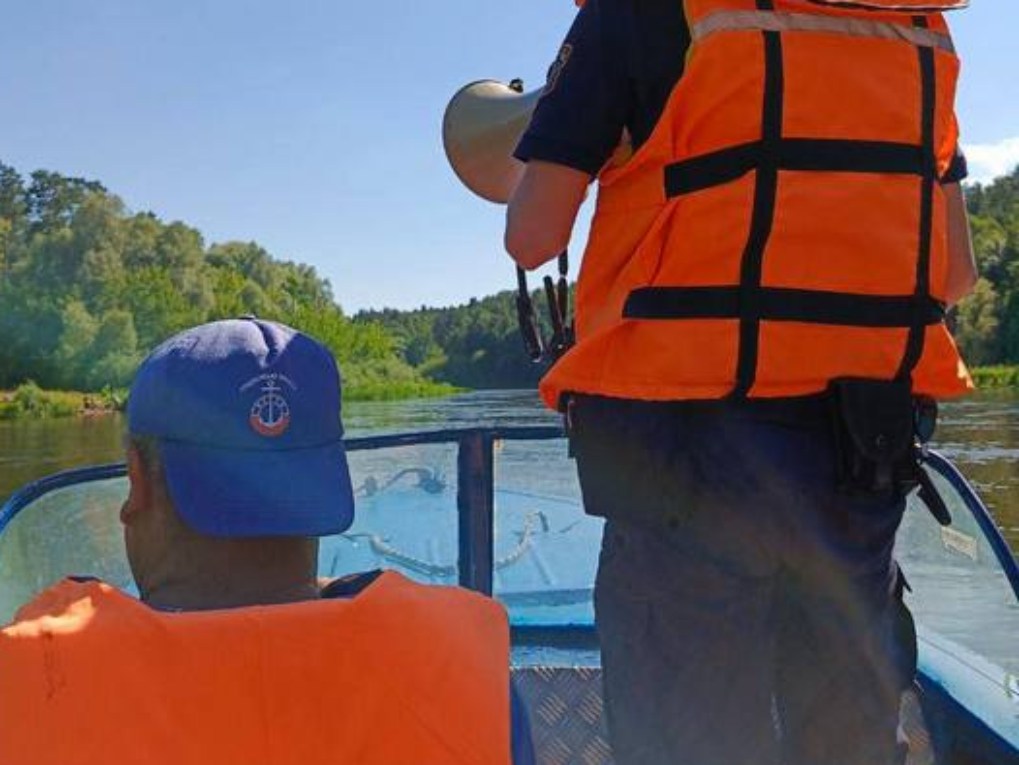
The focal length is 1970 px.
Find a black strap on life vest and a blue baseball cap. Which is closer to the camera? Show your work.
Black strap on life vest: at (760, 210), depth ≈ 225.8 cm
Blue baseball cap: at (247, 428), depth ≈ 193.1 cm
Comparison: 193.1 < 225.8
Answer: blue baseball cap
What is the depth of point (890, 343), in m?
2.305
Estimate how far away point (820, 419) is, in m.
2.300
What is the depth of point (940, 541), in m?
3.054
